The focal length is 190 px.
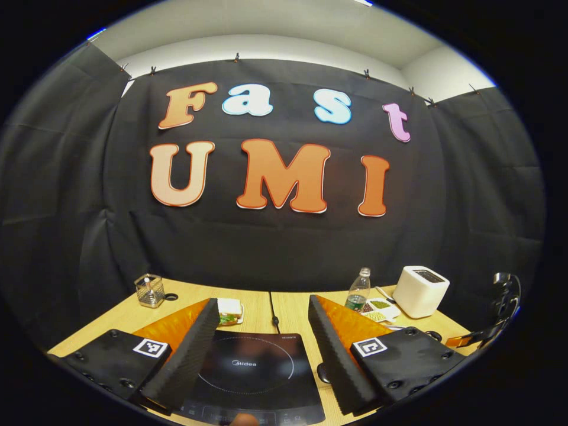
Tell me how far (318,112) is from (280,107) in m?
0.168

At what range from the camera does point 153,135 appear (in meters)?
0.660

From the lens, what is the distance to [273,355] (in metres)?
0.310

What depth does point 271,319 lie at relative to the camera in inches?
20.32

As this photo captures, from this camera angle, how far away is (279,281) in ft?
2.575

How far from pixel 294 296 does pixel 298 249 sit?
22.1cm

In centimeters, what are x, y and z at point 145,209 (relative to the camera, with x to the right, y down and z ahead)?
(-62.4, -1.8, 69.4)

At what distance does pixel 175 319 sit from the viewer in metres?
0.090

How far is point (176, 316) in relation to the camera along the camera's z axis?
0.309 feet

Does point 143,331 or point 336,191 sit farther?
point 336,191

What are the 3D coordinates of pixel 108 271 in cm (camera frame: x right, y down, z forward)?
(-78.1, 31.2, 53.7)

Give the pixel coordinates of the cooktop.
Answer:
(250, 369)

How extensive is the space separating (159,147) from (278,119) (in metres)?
0.538

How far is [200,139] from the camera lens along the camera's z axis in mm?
681

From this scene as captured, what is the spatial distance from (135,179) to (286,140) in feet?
2.389

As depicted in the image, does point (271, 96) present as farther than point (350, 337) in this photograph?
Yes

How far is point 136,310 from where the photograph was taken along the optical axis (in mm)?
403
